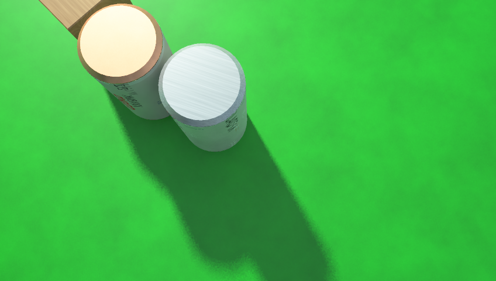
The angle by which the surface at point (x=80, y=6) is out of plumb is 90 deg.
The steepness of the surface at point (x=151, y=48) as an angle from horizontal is 1 deg.
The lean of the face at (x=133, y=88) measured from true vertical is 0 deg.
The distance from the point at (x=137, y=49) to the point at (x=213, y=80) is 6 centimetres.
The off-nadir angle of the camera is 11 deg.
